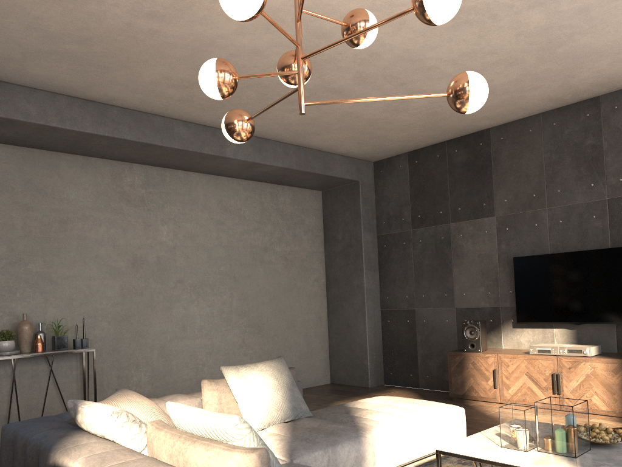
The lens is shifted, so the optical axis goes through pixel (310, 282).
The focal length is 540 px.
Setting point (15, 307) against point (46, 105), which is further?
point (15, 307)

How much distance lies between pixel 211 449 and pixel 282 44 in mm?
3103

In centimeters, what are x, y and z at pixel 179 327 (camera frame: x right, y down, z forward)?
(-149, 51, 608)

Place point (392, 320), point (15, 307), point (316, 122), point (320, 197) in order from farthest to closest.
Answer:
point (320, 197) > point (392, 320) > point (316, 122) > point (15, 307)

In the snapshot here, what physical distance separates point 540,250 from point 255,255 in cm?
336

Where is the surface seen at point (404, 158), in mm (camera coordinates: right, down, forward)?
(1217, -1621, 7001)

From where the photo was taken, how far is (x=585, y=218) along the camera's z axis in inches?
211

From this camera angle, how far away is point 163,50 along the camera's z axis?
155 inches

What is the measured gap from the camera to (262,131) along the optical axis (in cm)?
587

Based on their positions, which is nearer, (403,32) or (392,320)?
(403,32)

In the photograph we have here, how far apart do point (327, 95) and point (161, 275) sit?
265 centimetres

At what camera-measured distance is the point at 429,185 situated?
6715 mm

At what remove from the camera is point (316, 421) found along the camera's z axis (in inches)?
138

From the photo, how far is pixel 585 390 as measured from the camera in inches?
192

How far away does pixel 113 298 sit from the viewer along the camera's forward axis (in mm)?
5591

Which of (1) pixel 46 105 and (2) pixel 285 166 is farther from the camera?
(2) pixel 285 166

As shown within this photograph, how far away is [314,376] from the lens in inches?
293

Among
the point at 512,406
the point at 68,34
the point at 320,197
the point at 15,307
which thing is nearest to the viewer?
the point at 512,406

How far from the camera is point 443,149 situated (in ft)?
21.5

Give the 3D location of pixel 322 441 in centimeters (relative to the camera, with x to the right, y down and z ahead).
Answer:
(7, 92, 312)

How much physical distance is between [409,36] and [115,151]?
122 inches

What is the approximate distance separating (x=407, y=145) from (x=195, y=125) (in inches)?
105

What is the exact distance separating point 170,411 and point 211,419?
307mm
